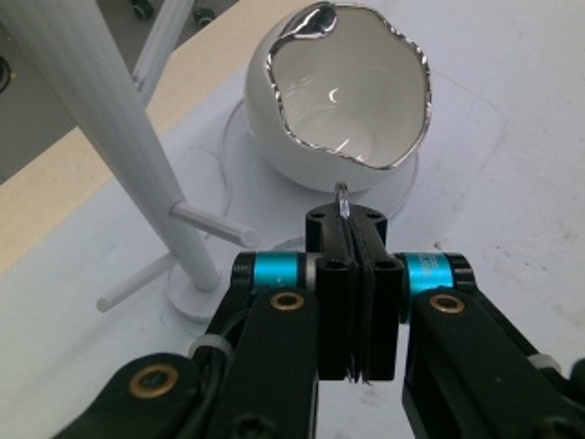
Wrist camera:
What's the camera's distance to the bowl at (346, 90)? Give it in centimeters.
32.3 cm

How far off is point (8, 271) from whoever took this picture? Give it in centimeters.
29.2 cm

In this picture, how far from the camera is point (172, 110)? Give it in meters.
0.375 m

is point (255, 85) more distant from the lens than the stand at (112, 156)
yes

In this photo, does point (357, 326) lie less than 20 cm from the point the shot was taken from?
yes

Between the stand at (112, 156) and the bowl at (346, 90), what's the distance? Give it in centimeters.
23.6 cm

